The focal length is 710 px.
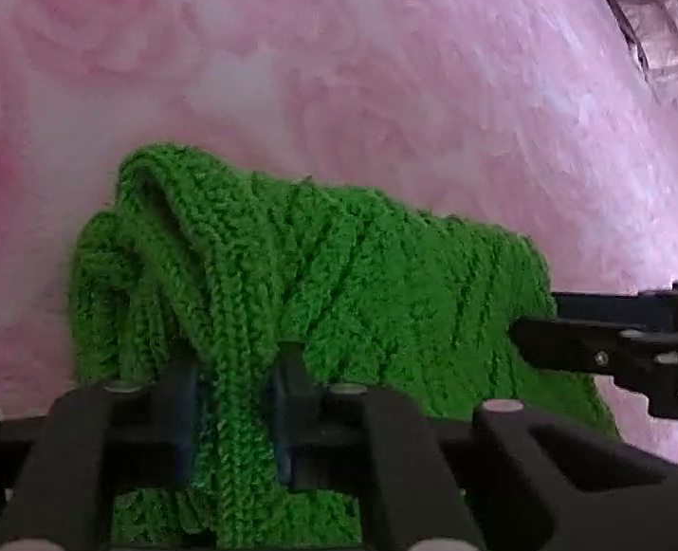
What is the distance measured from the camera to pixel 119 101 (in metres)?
0.222

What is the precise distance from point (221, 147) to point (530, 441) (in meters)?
0.186

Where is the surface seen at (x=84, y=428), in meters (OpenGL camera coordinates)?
(-0.032, -0.020, -0.087)

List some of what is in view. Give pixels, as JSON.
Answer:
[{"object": "green knitted garment", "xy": [328, 309]}]

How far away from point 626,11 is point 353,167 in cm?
78.6

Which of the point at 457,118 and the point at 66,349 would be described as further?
the point at 457,118

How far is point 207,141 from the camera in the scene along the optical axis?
9.65 inches

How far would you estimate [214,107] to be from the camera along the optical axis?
25.6cm

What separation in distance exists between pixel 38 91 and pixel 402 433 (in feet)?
0.538

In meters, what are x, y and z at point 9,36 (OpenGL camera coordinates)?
(-0.102, 0.074, -0.197)

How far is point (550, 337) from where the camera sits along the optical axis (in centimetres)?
23.9

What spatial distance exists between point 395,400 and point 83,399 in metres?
0.045

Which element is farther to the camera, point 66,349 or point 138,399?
point 66,349

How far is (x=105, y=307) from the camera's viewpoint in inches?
6.68

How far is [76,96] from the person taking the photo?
8.24 inches

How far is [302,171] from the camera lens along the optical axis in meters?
0.278

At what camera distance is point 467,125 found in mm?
413

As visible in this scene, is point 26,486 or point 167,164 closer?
point 26,486
